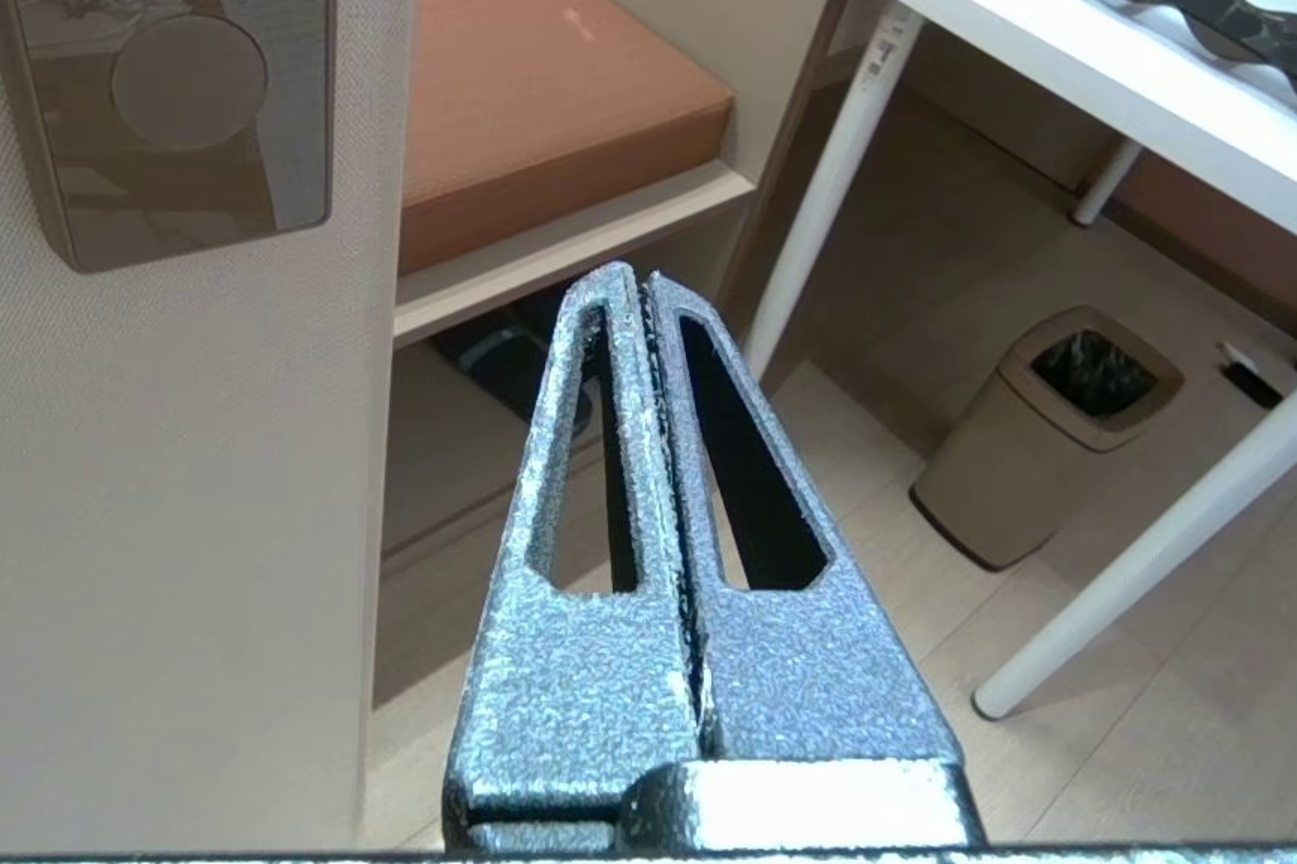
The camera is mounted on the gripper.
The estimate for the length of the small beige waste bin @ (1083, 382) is 0.35m.
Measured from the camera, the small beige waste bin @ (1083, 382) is 1.22m away.
